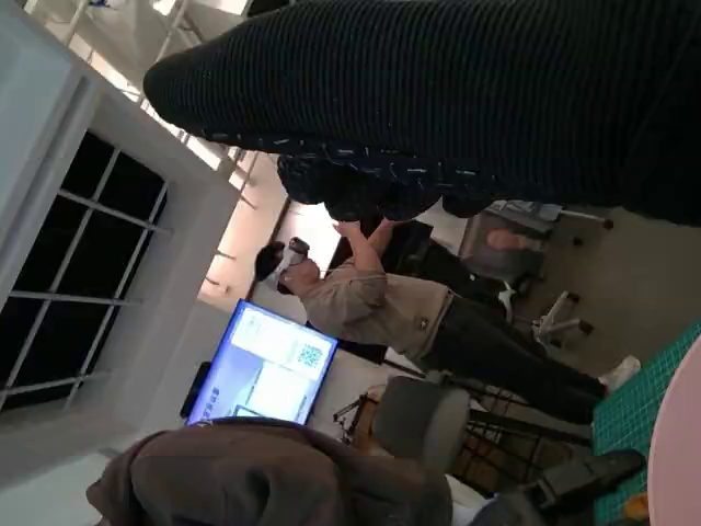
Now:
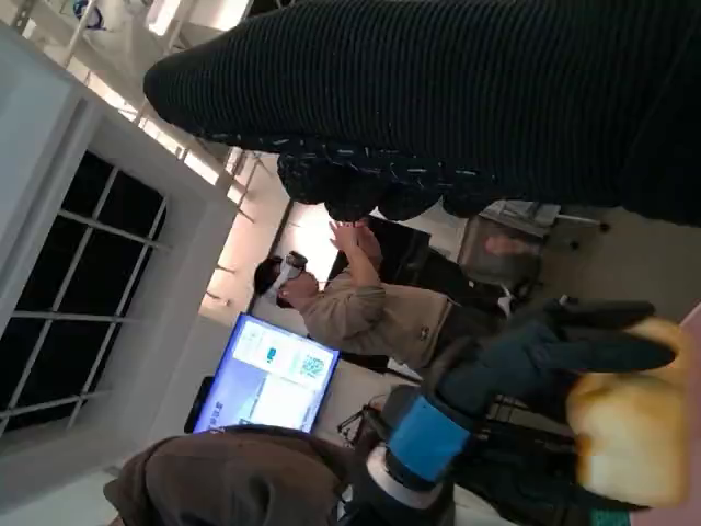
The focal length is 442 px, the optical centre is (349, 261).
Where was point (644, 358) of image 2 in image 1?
moved
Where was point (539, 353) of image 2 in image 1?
moved
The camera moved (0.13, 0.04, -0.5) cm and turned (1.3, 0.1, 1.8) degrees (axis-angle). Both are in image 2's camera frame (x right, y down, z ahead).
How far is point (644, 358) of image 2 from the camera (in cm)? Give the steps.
Match in image 1: it moved, so can't triangulate
Depth ≈ 20.6 cm
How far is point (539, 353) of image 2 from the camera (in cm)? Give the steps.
Match in image 1: it moved, so can't triangulate
Depth ≈ 23.2 cm
